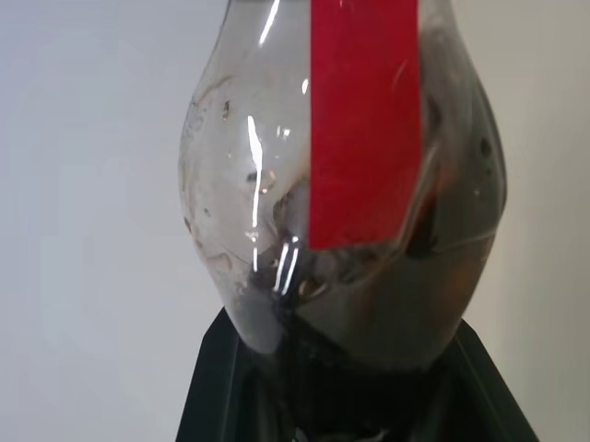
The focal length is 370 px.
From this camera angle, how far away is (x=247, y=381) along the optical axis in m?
0.06

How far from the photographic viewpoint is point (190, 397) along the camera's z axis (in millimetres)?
61

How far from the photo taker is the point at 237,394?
60 mm

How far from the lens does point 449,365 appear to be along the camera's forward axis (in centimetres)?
6.5

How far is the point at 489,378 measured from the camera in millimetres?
67

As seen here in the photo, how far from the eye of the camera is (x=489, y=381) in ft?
0.22

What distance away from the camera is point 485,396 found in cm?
6.3
